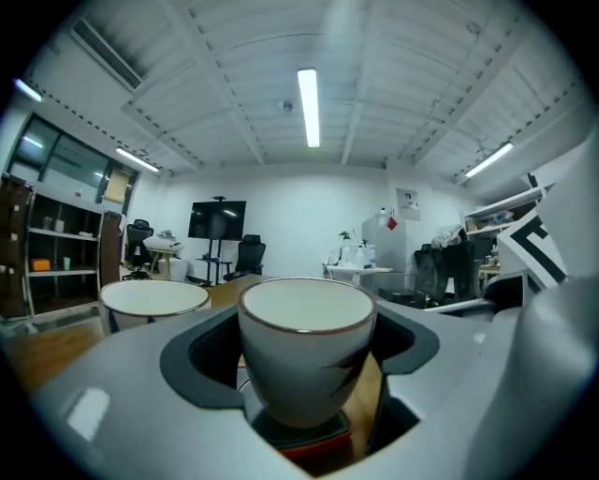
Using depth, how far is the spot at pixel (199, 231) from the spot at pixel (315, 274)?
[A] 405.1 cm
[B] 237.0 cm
[B] 237.0 cm

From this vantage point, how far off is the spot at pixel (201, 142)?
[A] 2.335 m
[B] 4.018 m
[A] 2.335 m

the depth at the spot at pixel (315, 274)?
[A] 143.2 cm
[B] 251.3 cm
[B] 251.3 cm

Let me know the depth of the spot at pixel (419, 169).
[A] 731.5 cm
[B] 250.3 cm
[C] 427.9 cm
[B] 250.3 cm

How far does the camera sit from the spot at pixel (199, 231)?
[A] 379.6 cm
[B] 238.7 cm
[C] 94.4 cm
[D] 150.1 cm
[B] 238.7 cm

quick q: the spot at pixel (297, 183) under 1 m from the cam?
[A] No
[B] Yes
[A] No

